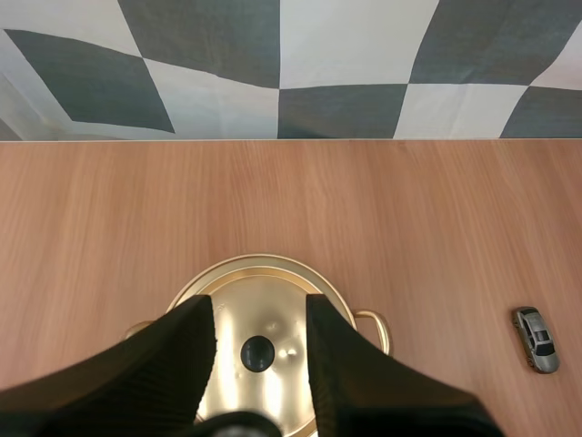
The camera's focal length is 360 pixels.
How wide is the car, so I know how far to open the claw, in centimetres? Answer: 2.9 cm
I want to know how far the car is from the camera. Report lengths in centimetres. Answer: 36.7 cm
